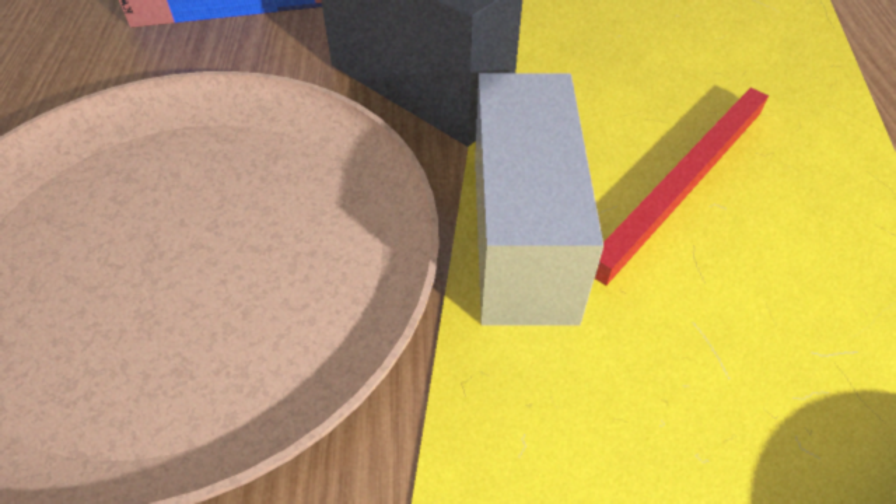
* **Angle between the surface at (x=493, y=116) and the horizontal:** 0°
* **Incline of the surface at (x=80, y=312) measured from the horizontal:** 0°
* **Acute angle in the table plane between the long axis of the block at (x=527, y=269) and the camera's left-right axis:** 90°
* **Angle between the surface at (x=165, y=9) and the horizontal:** 90°
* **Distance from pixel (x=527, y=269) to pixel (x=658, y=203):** 4.1 inches
